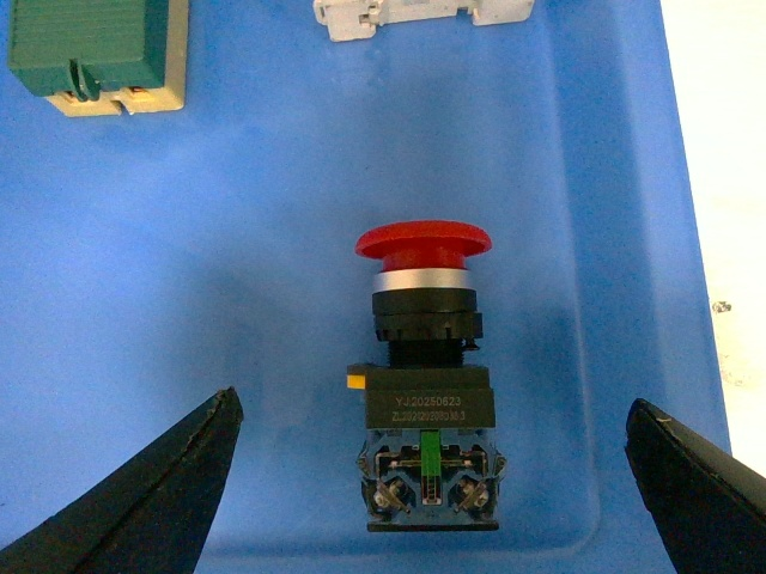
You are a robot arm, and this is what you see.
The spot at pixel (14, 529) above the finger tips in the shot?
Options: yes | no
no
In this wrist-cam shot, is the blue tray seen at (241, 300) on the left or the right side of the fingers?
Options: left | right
left
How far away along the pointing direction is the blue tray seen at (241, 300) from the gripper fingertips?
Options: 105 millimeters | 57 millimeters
57 millimeters
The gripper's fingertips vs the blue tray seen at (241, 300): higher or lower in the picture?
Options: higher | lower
lower
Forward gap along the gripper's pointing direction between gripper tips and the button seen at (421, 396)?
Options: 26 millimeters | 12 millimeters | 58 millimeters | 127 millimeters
12 millimeters
